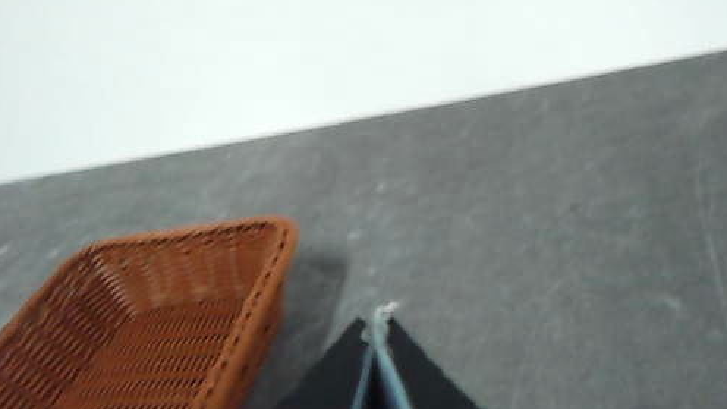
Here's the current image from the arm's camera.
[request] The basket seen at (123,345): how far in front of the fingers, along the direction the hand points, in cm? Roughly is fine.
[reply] 31 cm.
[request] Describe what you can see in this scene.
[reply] An orange-brown woven basket sits at the lower left on a mottled grey surface, and it looks empty from here. The tip of a gripper shows at the bottom edge of the photo. Beyond the surface is a plain white background, and the rest of the surface looks mostly clear.
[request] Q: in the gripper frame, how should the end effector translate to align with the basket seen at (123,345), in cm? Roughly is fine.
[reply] 19 cm to the left and 21 cm down.
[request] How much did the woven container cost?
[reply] I can't tell its price from the photo.
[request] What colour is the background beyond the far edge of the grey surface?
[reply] Plain white.
